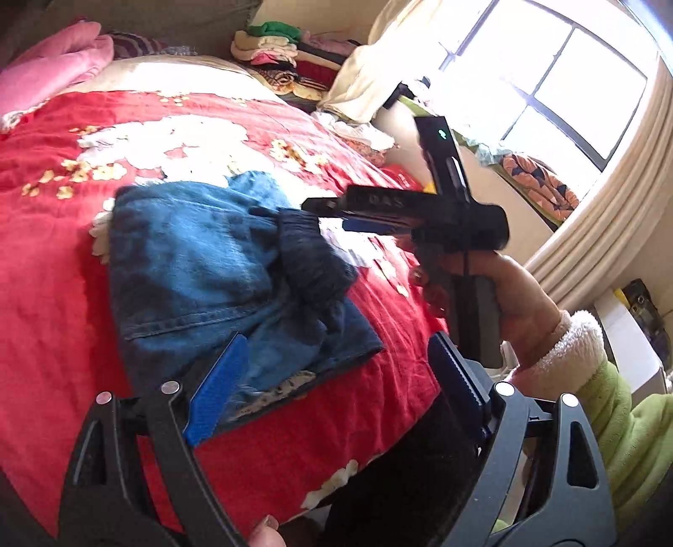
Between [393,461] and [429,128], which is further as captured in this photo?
[393,461]

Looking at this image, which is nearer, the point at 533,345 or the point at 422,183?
the point at 533,345

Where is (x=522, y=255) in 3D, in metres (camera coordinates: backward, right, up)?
(-1.213, 1.077, 0.076)

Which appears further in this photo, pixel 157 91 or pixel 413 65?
pixel 413 65

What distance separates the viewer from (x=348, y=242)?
12.22 inches

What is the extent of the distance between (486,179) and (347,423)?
5.214 ft

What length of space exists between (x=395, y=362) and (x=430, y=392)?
0.06m

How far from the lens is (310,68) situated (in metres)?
1.38

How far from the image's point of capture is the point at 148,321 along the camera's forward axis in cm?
11.0

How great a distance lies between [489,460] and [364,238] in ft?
1.01

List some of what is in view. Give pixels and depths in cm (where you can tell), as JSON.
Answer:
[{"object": "blue denim pants", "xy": [210, 269], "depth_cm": 14.1}, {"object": "red floral blanket", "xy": [51, 261]}, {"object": "window", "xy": [547, 84]}]

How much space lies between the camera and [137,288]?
116 millimetres

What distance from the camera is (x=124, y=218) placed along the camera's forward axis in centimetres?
12.7

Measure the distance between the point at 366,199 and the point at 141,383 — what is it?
0.578ft

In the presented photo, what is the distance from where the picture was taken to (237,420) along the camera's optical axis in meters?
0.13

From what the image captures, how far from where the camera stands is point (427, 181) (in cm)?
157.4

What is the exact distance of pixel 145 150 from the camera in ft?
0.79

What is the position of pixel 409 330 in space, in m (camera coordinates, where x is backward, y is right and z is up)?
(-0.261, 0.079, -0.066)
